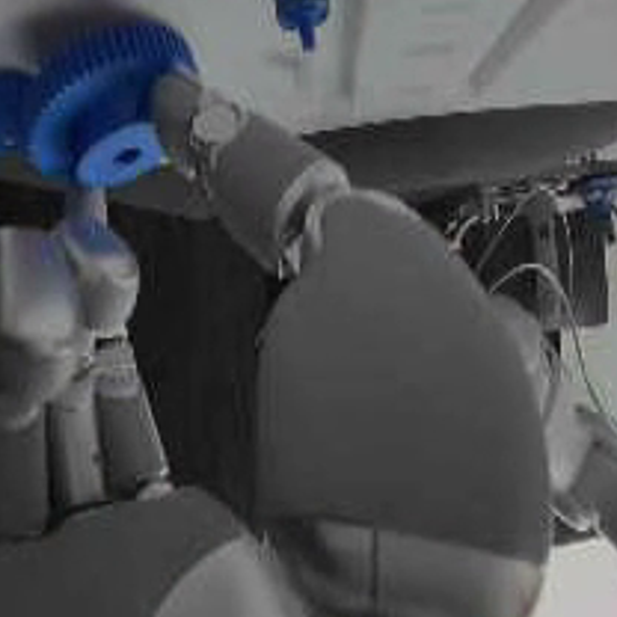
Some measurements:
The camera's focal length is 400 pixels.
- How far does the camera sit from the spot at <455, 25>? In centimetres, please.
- approx. 12.5 centimetres
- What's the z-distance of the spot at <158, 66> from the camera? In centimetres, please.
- approx. 10.2 centimetres
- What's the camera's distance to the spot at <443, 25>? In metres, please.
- approx. 0.124 metres
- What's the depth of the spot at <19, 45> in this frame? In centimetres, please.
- approx. 9.1 centimetres
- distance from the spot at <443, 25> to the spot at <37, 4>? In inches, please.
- approx. 5.1 inches
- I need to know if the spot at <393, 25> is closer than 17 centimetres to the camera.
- yes
